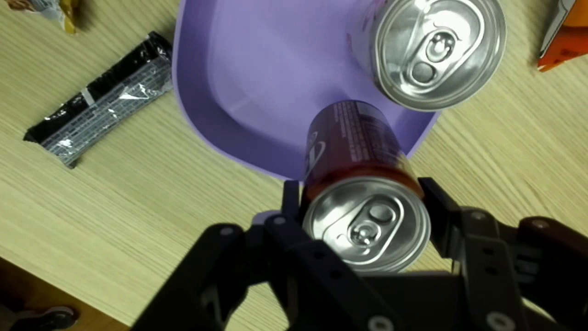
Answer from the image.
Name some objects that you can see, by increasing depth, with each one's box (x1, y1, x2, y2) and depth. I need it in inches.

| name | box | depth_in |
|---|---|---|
| silver soda can | [347, 0, 506, 111] | 5.5 |
| silver soda can | [303, 177, 430, 275] | 5.6 |
| orange snack package | [537, 0, 588, 72] | 8.4 |
| black snack bar wrapper | [24, 32, 172, 168] | 9.6 |
| purple plastic tray | [173, 0, 438, 180] | 10.2 |

